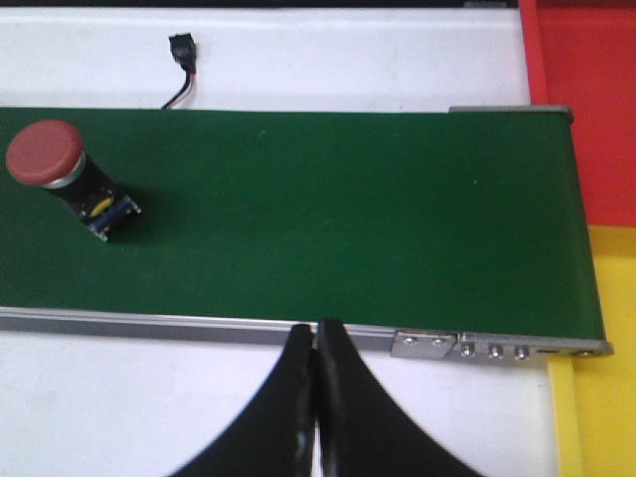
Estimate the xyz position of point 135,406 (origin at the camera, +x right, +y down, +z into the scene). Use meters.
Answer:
(-0.120, 0.121, 0.331)

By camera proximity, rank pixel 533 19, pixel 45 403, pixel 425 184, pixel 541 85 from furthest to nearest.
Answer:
1. pixel 533 19
2. pixel 541 85
3. pixel 45 403
4. pixel 425 184

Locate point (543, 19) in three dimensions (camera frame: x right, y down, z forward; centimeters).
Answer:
(20.5, -18.6, 44.3)

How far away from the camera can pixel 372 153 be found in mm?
318

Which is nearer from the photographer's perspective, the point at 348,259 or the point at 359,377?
the point at 359,377

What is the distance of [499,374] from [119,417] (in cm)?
25.3

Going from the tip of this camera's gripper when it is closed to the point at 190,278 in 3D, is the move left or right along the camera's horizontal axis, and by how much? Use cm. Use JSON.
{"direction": "left", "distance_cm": 7.7}

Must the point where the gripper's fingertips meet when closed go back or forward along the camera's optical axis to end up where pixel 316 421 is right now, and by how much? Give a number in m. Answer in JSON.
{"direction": "back", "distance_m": 0.025}

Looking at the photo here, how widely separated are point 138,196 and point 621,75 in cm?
39.8

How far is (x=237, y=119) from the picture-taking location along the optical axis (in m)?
0.337

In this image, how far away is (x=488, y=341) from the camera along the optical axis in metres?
0.263

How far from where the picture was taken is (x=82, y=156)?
0.259 meters

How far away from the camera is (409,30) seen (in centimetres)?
45.3

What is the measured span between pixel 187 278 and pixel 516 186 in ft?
0.679

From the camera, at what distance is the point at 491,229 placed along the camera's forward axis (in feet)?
0.953

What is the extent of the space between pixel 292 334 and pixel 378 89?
356 mm

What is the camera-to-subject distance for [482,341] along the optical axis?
10.38 inches

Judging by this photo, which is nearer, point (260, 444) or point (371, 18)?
point (260, 444)

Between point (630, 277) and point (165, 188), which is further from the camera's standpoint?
point (630, 277)

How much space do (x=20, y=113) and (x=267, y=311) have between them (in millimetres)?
237

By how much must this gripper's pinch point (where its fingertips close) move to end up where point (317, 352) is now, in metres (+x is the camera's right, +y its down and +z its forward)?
(-0.002, -0.007, -0.020)

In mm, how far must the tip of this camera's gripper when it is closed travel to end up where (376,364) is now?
225

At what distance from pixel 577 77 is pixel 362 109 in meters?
0.182

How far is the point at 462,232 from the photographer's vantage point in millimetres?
291

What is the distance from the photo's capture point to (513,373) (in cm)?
32.2

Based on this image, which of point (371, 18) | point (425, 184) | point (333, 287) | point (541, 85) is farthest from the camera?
point (371, 18)

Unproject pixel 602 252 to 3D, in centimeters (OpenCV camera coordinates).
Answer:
(20.1, 1.8, 34.5)
